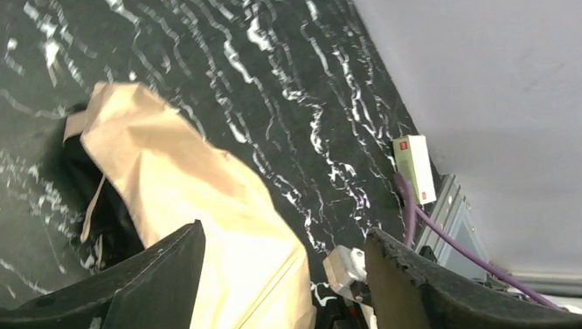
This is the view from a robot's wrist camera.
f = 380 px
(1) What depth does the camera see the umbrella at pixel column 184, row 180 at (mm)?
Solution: The umbrella at pixel column 184, row 180 sits 263 mm from the camera.
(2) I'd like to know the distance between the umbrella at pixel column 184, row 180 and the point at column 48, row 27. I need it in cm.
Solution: Measured in 3D, the distance from the umbrella at pixel column 184, row 180 to the point at column 48, row 27 is 17.6 cm.
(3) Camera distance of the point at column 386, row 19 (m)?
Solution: From the lens, the point at column 386, row 19 is about 0.634 m away.
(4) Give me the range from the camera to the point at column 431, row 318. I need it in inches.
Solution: In this image, the depth of the point at column 431, row 318 is roughly 3.0 in.
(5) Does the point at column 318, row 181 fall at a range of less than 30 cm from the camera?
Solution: no
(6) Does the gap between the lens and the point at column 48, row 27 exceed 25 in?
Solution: no
